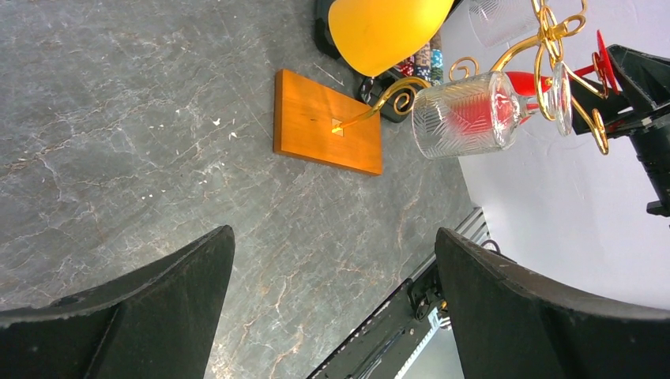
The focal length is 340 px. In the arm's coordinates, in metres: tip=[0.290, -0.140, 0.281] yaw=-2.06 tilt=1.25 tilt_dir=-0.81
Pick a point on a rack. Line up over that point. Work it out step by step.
Rack: pixel (369, 115)
Going straight down, the gripper lands at: (156, 257)
Gap right in the image: about 0.237 m
Gap up in the image: about 0.202 m
Image right, in the arm's axes = (cos(yaw), sin(yaw)) = (cos(-2.06), sin(-2.06)) = (-0.470, -0.883)
Image up, in the arm's axes = (-sin(yaw), cos(yaw)) = (0.883, -0.470)
Move = gap right * image right + gap up * image up = 0.237 * (-0.470, -0.883) + 0.202 * (0.883, -0.470) = (0.067, -0.304) m
Goal = tip + move = (0.290, -0.140) + (0.067, -0.304) = (0.357, -0.444) m
Length of the move = sqrt(0.067^2 + (-0.304)^2) = 0.311 m
Already lined up (within 0.02 m)? 0.311 >= 0.02, so no
